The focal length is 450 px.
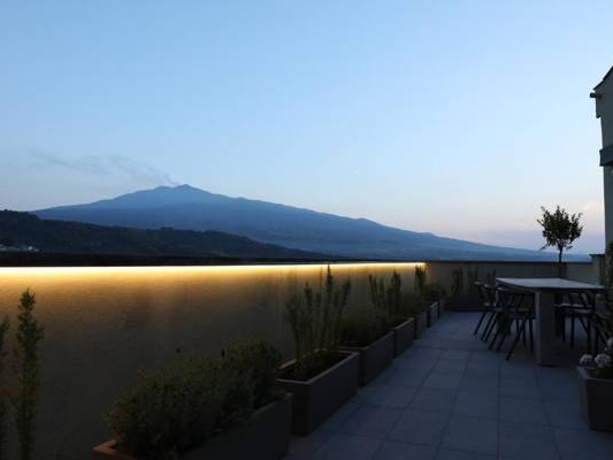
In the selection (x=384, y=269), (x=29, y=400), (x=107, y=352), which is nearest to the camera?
(x=29, y=400)

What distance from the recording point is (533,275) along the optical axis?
12764 mm

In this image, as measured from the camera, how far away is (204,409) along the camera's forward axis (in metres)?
2.20

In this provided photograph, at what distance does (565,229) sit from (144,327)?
1307 cm

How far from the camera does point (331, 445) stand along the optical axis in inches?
130

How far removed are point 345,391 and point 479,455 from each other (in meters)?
1.39

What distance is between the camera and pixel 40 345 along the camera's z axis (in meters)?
2.19

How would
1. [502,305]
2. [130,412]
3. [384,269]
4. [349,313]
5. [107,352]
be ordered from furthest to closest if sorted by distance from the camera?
[384,269] → [502,305] → [349,313] → [107,352] → [130,412]

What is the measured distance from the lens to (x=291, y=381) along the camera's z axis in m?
3.58

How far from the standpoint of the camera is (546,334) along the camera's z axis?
5843 millimetres

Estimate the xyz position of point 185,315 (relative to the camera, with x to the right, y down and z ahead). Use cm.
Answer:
(-87, 61, 322)

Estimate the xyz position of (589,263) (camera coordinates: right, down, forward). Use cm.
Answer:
(697, 84, 1104)

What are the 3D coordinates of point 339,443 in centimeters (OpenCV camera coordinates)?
(25, 159, 334)

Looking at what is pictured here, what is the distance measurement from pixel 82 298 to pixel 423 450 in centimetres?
254

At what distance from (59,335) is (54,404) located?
1.10 ft

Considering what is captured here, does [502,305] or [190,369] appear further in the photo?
[502,305]

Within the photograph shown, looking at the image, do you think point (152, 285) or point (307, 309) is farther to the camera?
point (307, 309)

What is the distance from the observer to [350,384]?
4.37 metres

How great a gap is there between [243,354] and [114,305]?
2.95 ft

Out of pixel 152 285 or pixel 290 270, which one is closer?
pixel 152 285

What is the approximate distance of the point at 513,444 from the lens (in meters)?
3.34

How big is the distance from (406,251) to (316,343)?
75234 millimetres

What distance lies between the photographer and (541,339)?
19.2ft
